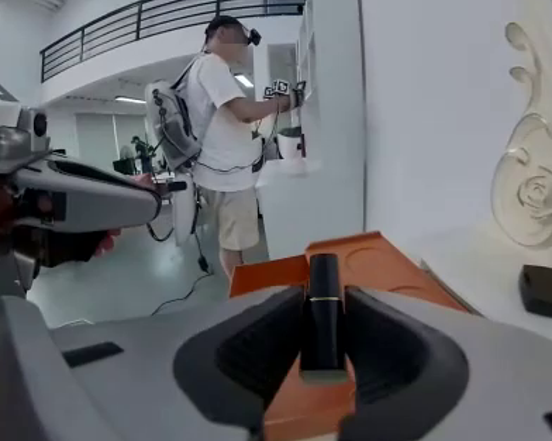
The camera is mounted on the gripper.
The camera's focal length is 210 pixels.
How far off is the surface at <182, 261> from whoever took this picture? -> 77.8 in.
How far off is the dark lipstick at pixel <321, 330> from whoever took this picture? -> 4.2 in.
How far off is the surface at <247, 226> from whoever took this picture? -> 44.6 in.
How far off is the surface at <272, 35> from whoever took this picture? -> 91.6 in.
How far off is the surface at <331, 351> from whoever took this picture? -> 4.0 in.
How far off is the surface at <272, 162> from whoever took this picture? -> 70.5 in.
